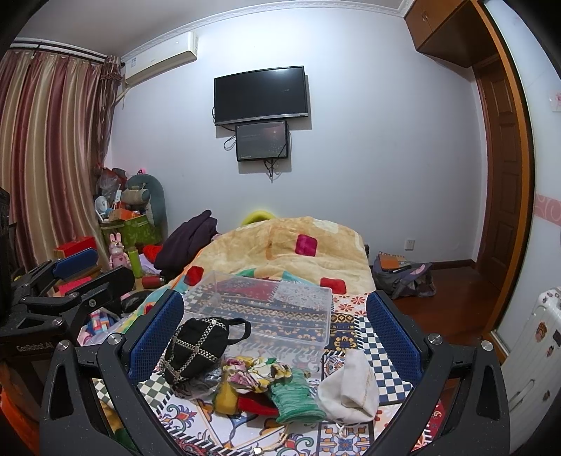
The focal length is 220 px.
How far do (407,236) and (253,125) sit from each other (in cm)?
154.7

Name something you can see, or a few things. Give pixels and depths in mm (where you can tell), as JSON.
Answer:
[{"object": "clear plastic bin", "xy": [267, 309]}, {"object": "white suitcase", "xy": [536, 351]}, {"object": "white cloth bag", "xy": [351, 386], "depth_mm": 202}, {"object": "floral cloth", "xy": [256, 374], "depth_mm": 222}, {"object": "backpack", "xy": [403, 277], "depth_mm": 1269}]

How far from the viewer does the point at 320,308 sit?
17.17 inches

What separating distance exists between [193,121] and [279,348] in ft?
6.135

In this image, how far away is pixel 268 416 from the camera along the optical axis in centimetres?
20.5

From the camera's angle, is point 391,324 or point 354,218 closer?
point 391,324

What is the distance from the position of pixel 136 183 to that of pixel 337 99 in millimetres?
1890

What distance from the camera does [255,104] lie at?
1424mm

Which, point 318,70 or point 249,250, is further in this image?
point 318,70

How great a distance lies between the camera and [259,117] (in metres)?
1.449

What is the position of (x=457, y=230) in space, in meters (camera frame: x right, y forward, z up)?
(1.710, 1.494, 0.020)

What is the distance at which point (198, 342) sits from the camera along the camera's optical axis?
25.1 cm

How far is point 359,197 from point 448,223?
943 mm

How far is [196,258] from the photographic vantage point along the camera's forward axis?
0.918 metres

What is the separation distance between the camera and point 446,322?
97.1 cm

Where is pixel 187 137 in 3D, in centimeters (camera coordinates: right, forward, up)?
(-74.9, 164.7, 82.7)

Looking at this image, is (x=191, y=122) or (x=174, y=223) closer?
(x=191, y=122)

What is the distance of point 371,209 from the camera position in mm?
1596
